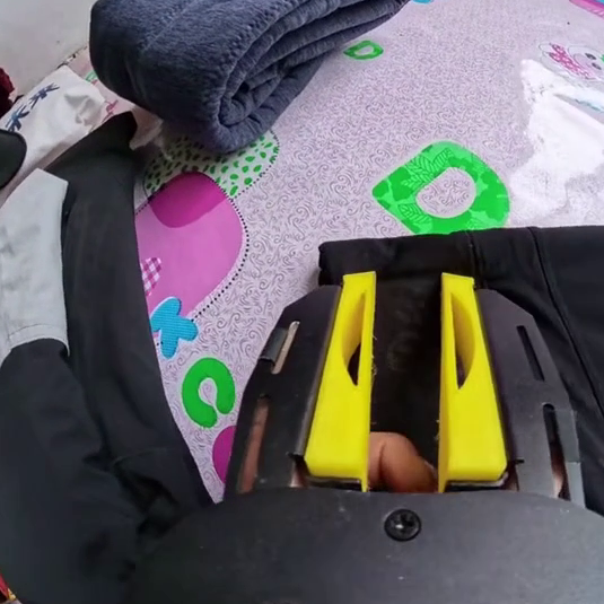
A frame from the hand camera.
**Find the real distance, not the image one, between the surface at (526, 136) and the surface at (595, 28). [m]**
0.379 meters

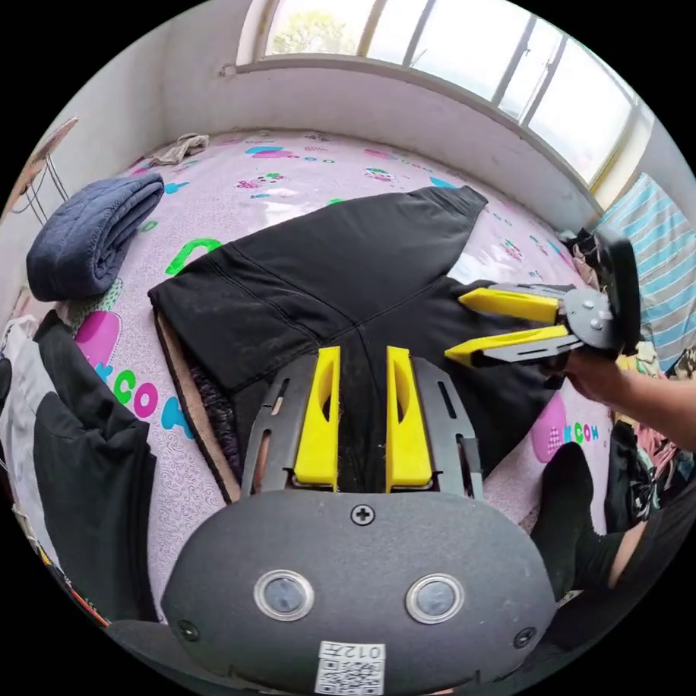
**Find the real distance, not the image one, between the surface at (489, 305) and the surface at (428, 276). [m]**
0.098 meters

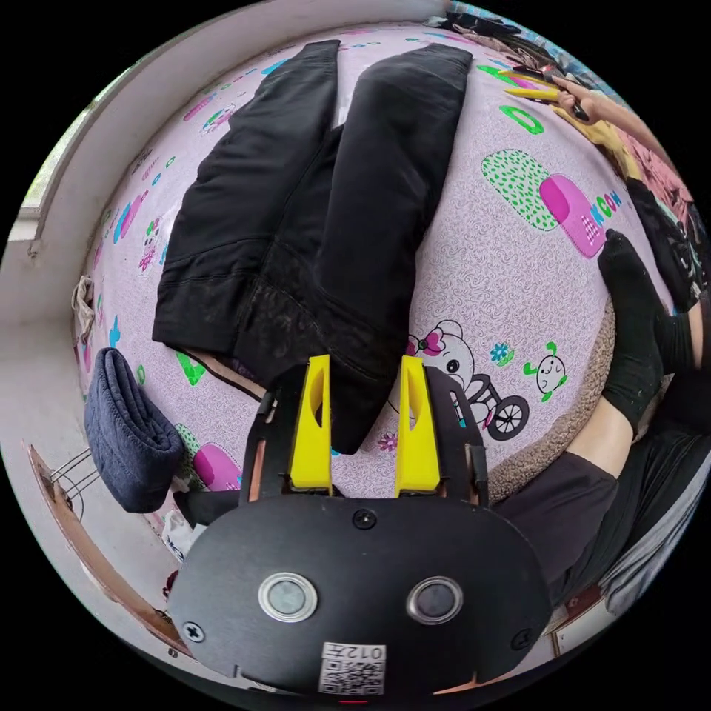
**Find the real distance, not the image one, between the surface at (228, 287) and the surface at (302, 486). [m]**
0.252 meters

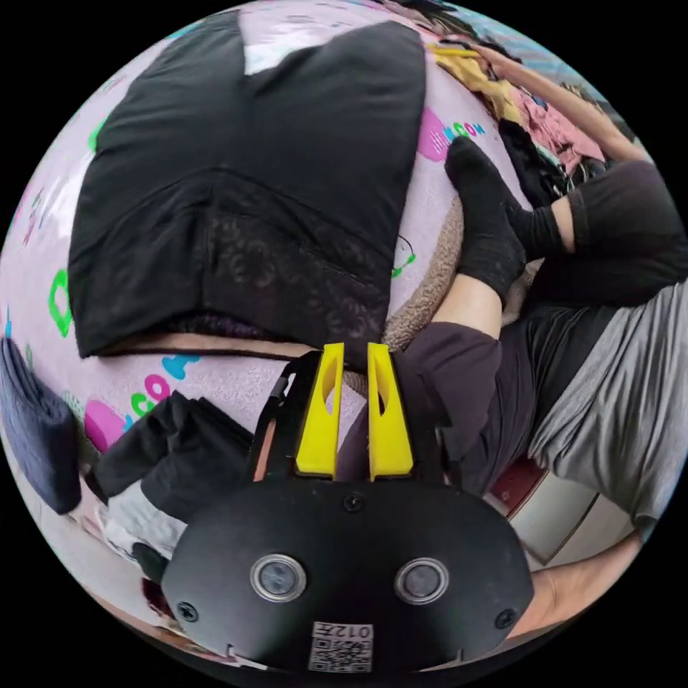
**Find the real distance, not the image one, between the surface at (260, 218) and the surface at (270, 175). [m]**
0.055 meters

